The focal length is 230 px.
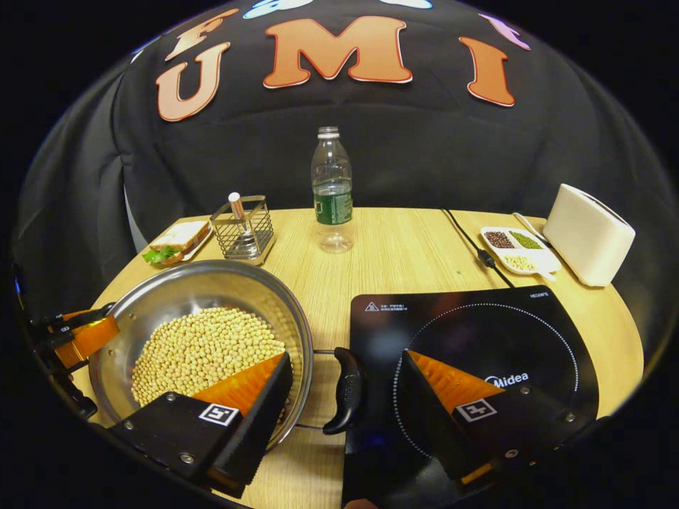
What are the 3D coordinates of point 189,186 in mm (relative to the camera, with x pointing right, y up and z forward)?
(-501, 259, 605)

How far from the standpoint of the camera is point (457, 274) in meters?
0.318

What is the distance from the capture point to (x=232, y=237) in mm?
361

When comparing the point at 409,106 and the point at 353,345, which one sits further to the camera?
the point at 409,106

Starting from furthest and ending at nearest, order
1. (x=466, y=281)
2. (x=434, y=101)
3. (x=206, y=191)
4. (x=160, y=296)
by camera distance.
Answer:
(x=206, y=191) → (x=434, y=101) → (x=466, y=281) → (x=160, y=296)

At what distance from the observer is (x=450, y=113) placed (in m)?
0.417

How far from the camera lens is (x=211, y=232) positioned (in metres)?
0.459

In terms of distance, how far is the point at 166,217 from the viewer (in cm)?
68.3

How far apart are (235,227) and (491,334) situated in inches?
15.45

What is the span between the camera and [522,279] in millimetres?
288

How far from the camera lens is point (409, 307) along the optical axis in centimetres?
20.8

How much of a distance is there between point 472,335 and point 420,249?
0.747 ft

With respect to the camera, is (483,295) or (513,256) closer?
(483,295)

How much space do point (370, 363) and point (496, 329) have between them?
5.04 inches

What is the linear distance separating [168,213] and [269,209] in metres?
0.455

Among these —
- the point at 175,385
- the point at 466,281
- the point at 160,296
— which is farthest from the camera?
the point at 466,281

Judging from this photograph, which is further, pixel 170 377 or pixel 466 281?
pixel 466 281

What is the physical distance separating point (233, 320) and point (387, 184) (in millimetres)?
515

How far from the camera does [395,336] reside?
7.18 inches

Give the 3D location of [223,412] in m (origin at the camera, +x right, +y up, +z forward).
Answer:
(-0.050, -0.076, 0.064)

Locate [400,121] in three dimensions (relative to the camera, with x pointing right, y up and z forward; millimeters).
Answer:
(149, 373, 455)

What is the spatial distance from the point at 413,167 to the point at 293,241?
0.379 meters

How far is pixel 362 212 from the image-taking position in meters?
0.508
